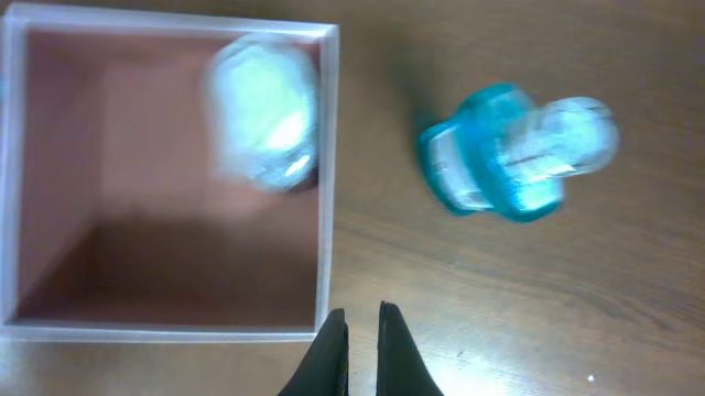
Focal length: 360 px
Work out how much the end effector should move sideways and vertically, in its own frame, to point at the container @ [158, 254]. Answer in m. left by 0.163 m, then down by 0.098 m
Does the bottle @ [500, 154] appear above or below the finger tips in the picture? above
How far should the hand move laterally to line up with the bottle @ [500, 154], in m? right by 0.075 m
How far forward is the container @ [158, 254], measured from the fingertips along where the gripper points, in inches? 7.1 in
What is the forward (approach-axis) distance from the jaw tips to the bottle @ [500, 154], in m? 0.098 m
